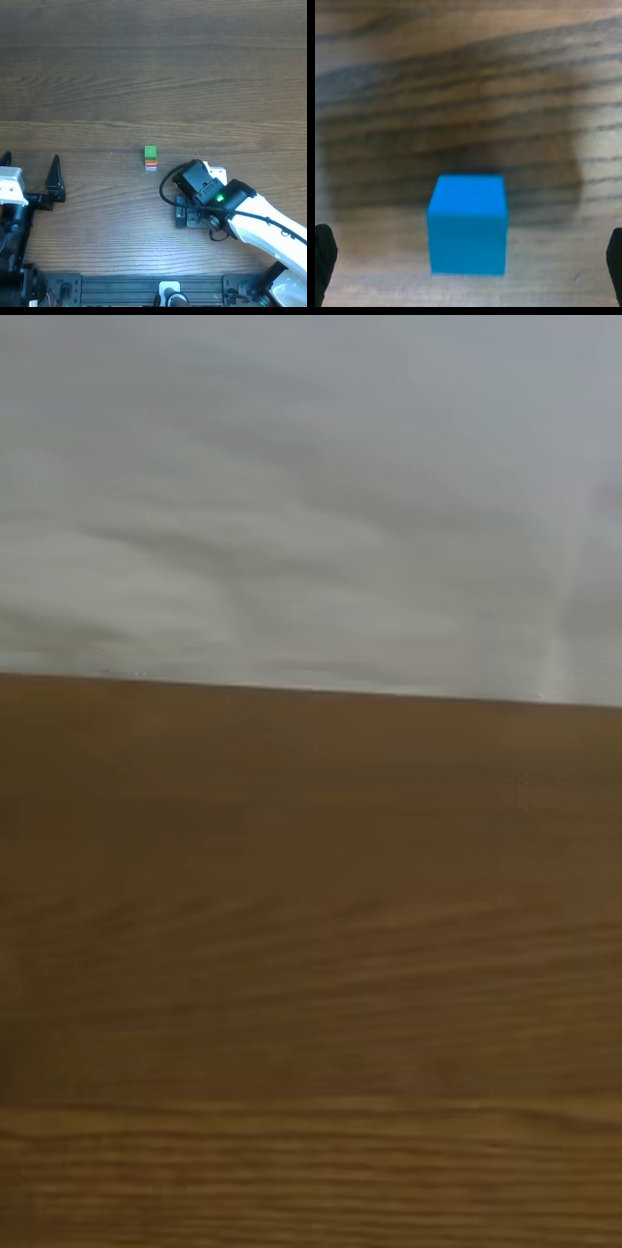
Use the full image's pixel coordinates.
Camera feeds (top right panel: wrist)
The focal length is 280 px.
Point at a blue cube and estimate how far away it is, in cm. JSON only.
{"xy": [468, 222], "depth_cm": 8.9}
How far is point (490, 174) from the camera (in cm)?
11.0
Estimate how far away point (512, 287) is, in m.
0.131
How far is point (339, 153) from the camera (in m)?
0.109
